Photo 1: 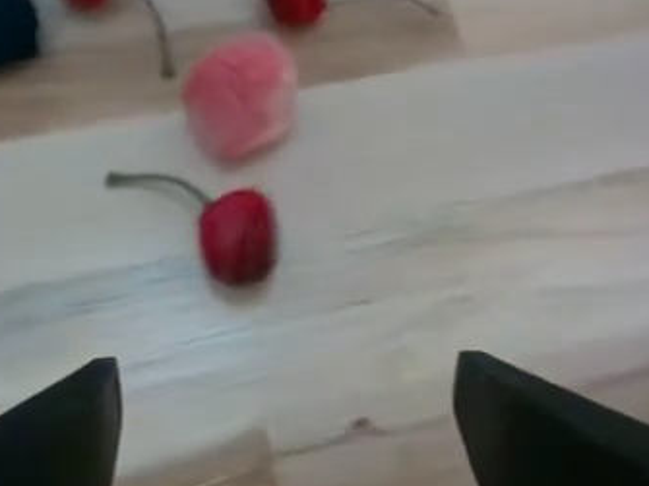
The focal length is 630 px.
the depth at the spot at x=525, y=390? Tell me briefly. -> Estimated at 0.093 m.
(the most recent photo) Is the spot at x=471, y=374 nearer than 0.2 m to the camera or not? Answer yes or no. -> Yes
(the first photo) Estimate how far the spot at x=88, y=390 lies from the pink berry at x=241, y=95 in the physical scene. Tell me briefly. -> About 0.093 m apart.
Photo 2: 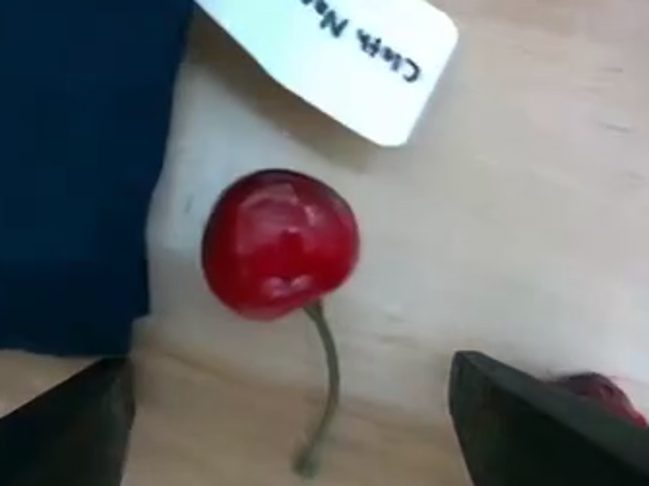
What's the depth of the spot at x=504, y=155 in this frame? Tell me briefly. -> About 0.121 m.
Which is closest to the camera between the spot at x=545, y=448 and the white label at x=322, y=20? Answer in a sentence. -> I'd say the spot at x=545, y=448.
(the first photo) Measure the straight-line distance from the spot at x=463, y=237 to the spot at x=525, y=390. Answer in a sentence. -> The distance is about 0.087 m.
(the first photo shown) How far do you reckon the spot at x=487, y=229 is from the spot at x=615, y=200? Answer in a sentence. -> The distance is about 0.039 m.
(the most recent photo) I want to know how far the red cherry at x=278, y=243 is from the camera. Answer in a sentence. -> I'd say 0.092 m.
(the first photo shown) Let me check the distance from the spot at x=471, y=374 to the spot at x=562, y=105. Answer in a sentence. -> My estimate is 0.120 m.
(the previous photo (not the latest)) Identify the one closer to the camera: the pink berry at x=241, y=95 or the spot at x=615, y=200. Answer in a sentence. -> The pink berry at x=241, y=95 is nearer the lens.
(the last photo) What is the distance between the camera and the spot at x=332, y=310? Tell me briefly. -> 0.112 m.
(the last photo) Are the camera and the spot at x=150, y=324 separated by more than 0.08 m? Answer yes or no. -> Yes
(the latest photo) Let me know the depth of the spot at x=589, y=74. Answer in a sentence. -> The spot at x=589, y=74 sits about 0.125 m away.
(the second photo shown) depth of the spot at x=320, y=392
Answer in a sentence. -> The spot at x=320, y=392 sits about 0.111 m away.
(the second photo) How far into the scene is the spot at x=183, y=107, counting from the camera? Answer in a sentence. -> It's roughly 0.109 m from the lens.
